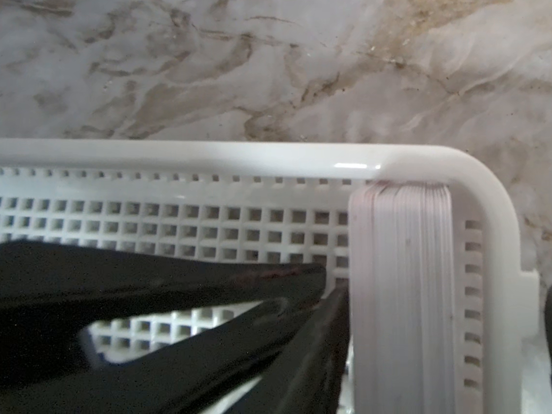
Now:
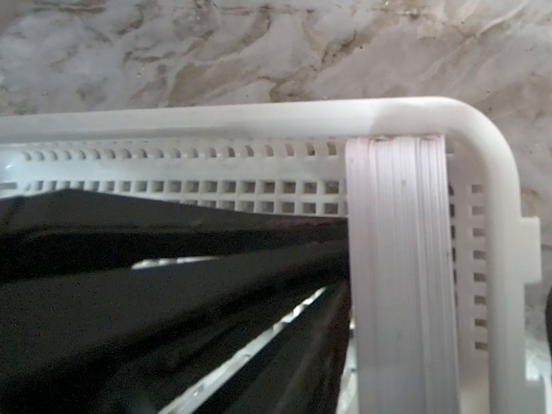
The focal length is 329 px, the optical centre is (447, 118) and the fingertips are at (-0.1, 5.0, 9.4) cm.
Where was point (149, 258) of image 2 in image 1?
[102, 319]
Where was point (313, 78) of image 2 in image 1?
[292, 115]
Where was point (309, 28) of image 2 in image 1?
[291, 63]
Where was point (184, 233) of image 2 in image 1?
[142, 295]
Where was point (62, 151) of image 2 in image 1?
[25, 168]
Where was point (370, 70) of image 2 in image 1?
[350, 114]
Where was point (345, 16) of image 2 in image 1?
[329, 55]
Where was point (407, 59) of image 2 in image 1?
[389, 107]
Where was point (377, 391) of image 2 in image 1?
out of view
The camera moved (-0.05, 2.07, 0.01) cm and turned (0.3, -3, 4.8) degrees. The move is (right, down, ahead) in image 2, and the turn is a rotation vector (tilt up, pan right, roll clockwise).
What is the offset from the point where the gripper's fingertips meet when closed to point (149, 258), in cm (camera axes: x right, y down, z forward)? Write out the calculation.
Match in image 1: (102, 319)
Lens distortion: small
Without the rotation = (102, 319) rotated by (-0.3, 3, -4.8) degrees = (152, 338)
Shift in y = 338 - 258 = 80 px
Pixels from centre = 338 - 118 = 220 px
Depth = (focal length · move down - pixels from centre · move ahead) / shift = (329 · 2.07 - 220 · 0.01) / 80 = (681.03 - 2.2) / 80 = 678.83 / 80 = 8.5 cm
Right of the camera ≈ -7.7 cm
Down from the camera ≈ 3.4 cm
From the fingertips = (right, down, depth) - fingertips = (-7.7, 3.4, 8.5) - (-0.1, 5.0, 9.4) = (-7.6, -1.6, -0.9) cm
Between the fingers? no
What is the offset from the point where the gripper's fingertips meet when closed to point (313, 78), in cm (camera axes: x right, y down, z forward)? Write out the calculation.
Match in image 1: (292, 115)
Lens distortion: small
Without the rotation = (292, 115) rotated by (-0.3, 3, -4.8) degrees = (313, 129)
Shift in y = 129 - 78 = 51 px
Pixels from centre = 129 - 118 = 11 px
Depth = (focal length · move down - pixels from centre · move ahead) / shift = (329 · 2.07 - 11 · 0.01) / 51 = (681.03 - 0.11) / 51 = 680.92 / 51 = 13.4 cm
Right of the camera = (x - centre x) · depth / focal length = (313 - 447) · 13.4 / 329 = -5.5 cm
Down from the camera = (y - centre y) · depth / focal length = (78 - 118) · 13.4 / 329 = -1.6 cm
From the fingertips = (right, down, depth) - fingertips = (-5.5, -1.6, 13.4) - (-0.1, 5.0, 9.4) = (-5.4, -6.6, 4.0) cm
Between the fingers? no
